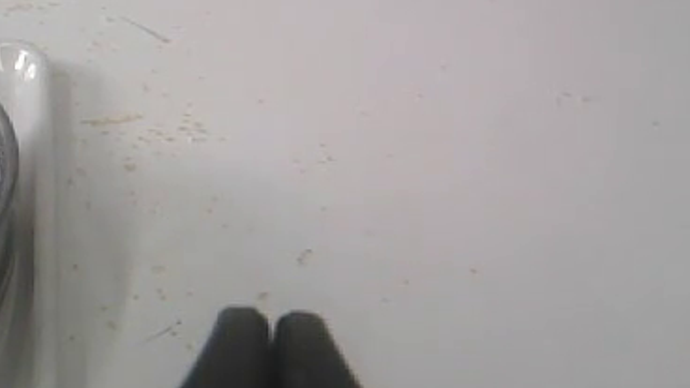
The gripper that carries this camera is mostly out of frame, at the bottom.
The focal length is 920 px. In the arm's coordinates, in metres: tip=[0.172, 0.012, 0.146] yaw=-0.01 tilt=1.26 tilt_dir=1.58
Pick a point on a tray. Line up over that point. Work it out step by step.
Tray: at (40, 343)
Where the gripper would land: below the picture
Error right in the picture ≈ -0.084 m
Error up in the picture ≈ 0.133 m
Picture right, in the arm's axes = (cos(yaw), sin(yaw)) = (cos(-0.01), sin(-0.01)) = (1.000, -0.010)
Picture up, in the arm's axes = (-sin(yaw), cos(yaw)) = (0.010, 1.000)
Move = error right · picture right + error up · picture up = -0.084 · (1.000, -0.010) + 0.133 · (0.010, 1.000) = (-0.083, 0.134) m
Goal = tip + move = (0.172, 0.012) + (-0.083, 0.134) = (0.089, 0.146) m
Distance to move = √((-0.083)² + 0.134²) = 0.158 m
Lined up before the move (within 0.02 m)? 0.158 ≥ 0.02, so no
